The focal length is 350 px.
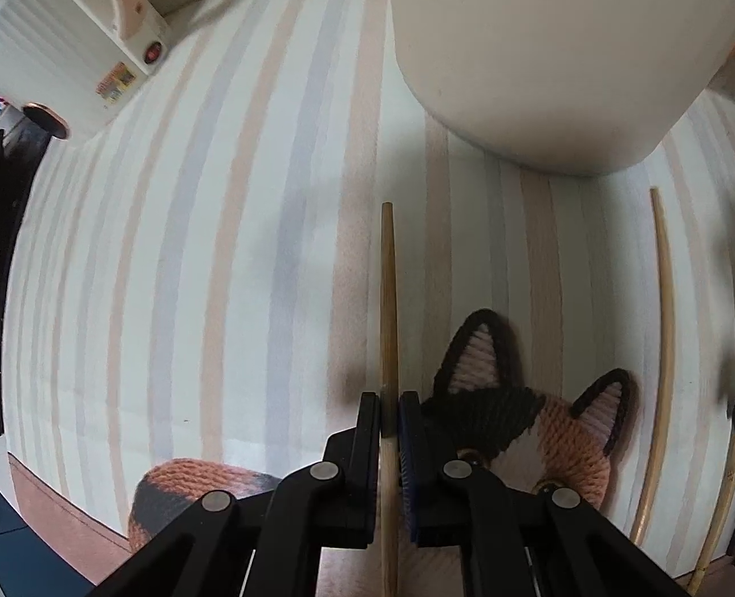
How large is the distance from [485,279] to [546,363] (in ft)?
0.141

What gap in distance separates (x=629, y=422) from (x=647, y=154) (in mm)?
128

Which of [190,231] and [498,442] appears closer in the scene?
[498,442]

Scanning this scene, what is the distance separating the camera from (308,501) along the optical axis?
6.4 centimetres

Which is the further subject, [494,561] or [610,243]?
[610,243]

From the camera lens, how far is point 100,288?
0.568ft

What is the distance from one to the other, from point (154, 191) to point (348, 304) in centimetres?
14.4

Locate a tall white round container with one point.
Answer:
(543, 37)

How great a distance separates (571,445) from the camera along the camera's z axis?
117 mm

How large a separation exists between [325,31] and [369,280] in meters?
0.175

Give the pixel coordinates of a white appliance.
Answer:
(69, 37)

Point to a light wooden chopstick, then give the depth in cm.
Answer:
[388,311], 14.0 cm

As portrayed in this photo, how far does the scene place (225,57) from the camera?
193 mm

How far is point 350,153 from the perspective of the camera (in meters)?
0.157

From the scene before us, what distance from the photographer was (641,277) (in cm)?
12.4

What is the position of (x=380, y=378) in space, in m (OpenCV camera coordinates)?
(0.005, 0.032, 0.136)

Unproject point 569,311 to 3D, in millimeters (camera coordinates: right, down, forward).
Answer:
(83, 5, 128)

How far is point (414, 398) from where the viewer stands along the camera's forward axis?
0.114 meters

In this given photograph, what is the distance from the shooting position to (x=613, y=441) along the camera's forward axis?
114mm

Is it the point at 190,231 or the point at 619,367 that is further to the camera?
the point at 190,231

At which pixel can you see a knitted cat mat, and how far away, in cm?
[531, 425], 12.2 cm
